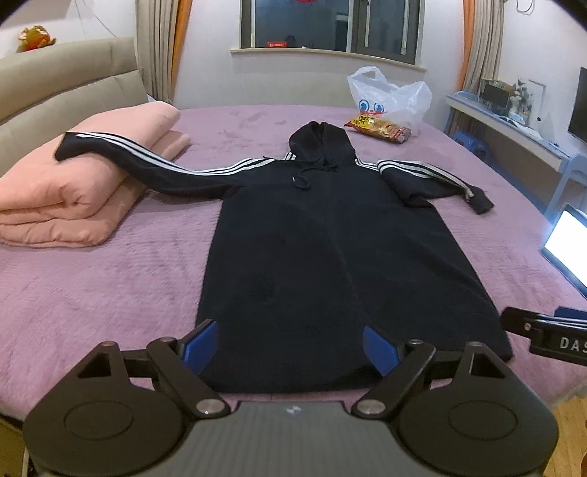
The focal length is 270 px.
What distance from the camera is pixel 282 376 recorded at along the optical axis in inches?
11.91

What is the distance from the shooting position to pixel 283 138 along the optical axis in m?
0.924

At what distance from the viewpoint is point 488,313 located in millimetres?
361

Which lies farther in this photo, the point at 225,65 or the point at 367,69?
the point at 225,65

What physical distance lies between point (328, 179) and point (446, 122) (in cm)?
226.6

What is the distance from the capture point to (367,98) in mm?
1161

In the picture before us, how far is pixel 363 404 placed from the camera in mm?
61

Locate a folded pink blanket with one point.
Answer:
(62, 198)

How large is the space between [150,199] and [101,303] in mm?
323

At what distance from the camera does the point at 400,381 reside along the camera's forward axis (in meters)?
0.069

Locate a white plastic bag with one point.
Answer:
(389, 95)

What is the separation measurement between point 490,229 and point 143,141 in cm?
93.3

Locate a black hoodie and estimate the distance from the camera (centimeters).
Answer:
(330, 249), 46.9 centimeters

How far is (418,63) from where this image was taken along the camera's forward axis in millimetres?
1804

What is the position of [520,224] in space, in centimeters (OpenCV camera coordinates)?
(67.2, -10.2, 60.8)

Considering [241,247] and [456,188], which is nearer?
[241,247]

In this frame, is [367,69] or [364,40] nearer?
[367,69]

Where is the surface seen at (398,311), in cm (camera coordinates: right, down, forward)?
(14.8, 7.8, 37.2)

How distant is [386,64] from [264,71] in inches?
41.48

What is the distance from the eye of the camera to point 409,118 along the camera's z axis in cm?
103.6

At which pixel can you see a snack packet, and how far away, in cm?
[378,128], 98.2 cm
